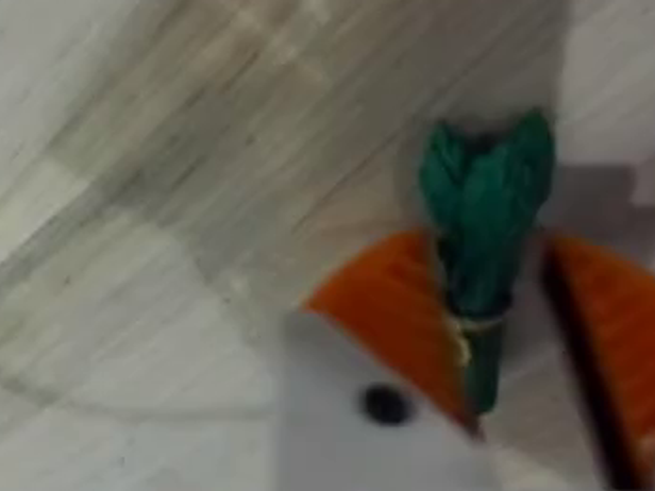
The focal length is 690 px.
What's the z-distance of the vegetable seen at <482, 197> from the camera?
approx. 192 millimeters
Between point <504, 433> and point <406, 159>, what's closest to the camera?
point <406, 159>
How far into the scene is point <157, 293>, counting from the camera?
approx. 203 millimeters
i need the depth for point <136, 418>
approx. 228 millimeters
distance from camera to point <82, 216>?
approx. 189 millimeters
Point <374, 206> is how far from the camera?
approx. 192 millimeters
